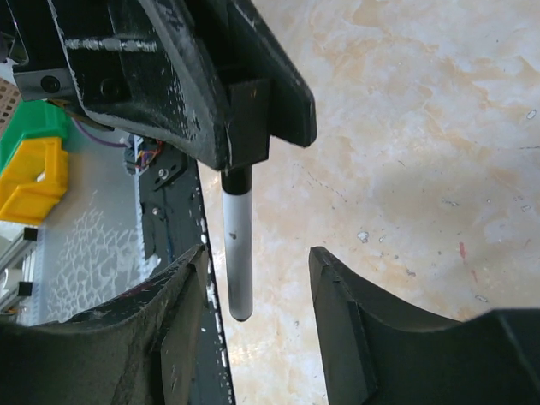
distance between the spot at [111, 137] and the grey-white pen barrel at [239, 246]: 0.56 m
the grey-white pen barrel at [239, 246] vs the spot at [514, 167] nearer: The grey-white pen barrel at [239, 246]
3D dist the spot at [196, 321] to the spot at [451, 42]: 0.26 m
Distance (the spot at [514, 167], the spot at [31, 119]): 0.89 m
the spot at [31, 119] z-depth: 0.75 m
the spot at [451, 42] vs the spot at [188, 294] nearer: The spot at [188, 294]
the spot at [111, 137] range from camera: 0.58 m
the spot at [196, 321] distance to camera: 0.12 m
